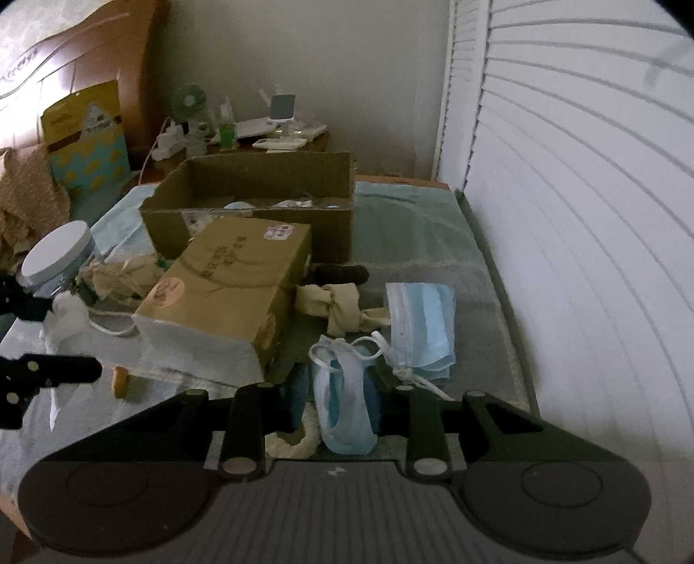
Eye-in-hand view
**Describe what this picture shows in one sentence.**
A black gripper holds a light blue face mask above a cloth-covered surface with cardboard boxes, another mask, a white-lidded tub and other small items, beside a white slatted panel.

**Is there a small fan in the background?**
Yes, there is a small fan in the background.

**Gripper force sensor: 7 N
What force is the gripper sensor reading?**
7 N

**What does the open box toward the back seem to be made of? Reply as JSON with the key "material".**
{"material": "cardboard"}

**Taking 5 in as the threshold, is the dark roll at pixel (341, 273) beyond it from the camera? Answer yes or no.**
yes

**Calculate the distance from the dark roll at pixel (341, 273) to the surface at (499, 180). Give it in inches.**
Close to 8.9 in.

